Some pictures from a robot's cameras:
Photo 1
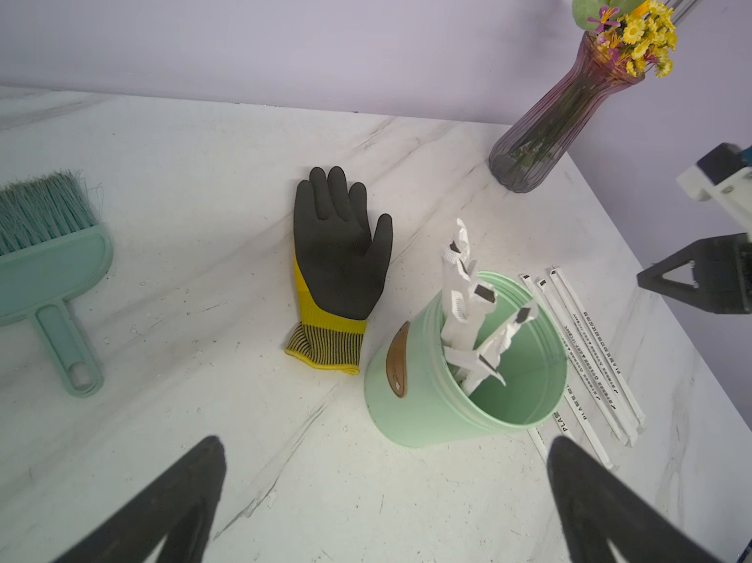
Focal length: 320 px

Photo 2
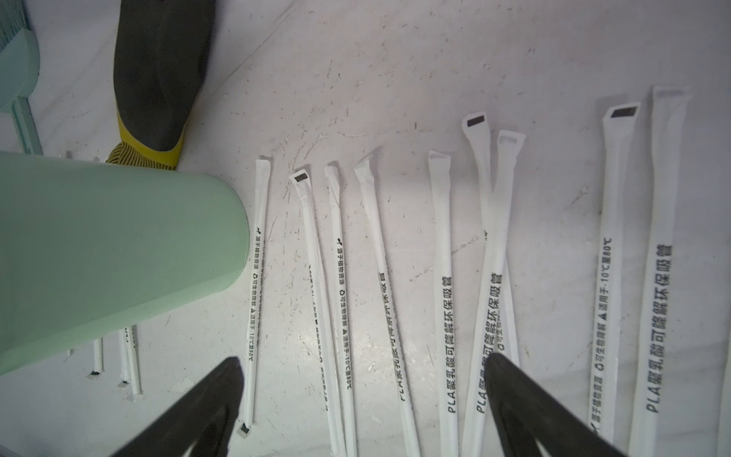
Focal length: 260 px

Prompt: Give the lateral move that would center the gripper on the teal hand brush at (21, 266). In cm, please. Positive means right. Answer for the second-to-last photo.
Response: -30.1

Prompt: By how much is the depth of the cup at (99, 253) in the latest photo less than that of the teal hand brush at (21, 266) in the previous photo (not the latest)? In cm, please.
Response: 13.7

